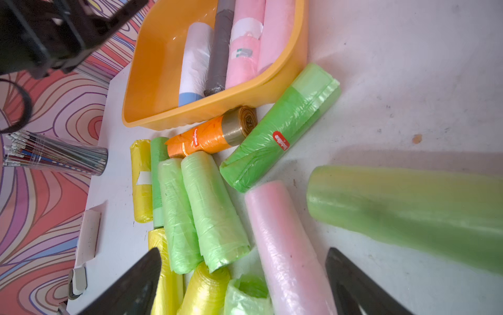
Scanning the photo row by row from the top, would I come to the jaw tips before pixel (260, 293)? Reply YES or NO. YES
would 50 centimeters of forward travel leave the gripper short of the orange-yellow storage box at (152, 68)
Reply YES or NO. NO
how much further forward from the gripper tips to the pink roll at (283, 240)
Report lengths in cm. 4.8
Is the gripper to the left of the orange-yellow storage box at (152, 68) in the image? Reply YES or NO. NO
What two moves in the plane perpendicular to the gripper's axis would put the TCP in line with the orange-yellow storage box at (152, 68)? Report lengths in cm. left by 21.1 / up by 7.7
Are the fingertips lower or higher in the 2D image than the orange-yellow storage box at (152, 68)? lower
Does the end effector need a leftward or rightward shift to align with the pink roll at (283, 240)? right
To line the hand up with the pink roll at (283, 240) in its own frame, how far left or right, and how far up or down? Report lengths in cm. right by 3.5 / down by 4.5
